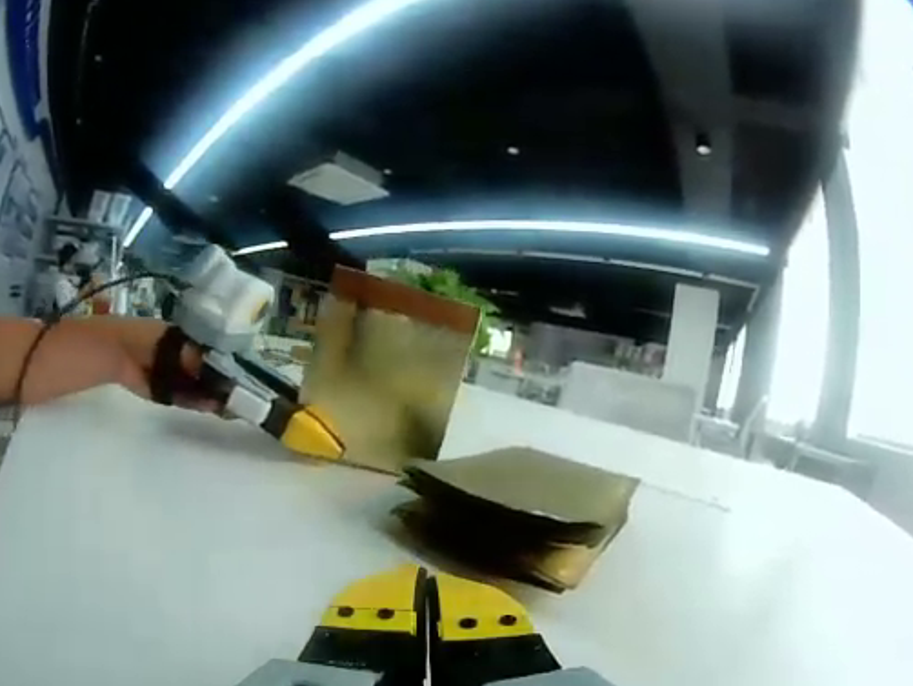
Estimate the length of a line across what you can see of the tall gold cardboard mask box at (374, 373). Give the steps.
Physical size ≈ 12.1 cm
Endpoints: (313, 354), (454, 398)
Size in the image = √((454 - 313)² + (398 - 354)²) = 148 px
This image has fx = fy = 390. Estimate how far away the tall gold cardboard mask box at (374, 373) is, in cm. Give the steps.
Depth = focal length × physical size / size in the image = 390 × 12.1 / 148 = 31.9 cm
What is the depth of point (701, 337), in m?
4.167
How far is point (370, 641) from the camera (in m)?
0.069
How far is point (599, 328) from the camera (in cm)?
563.0
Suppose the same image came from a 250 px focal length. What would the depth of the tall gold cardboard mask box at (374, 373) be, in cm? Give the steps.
Depth = focal length × physical size / size in the image = 250 × 12.1 / 148 = 20.4 cm
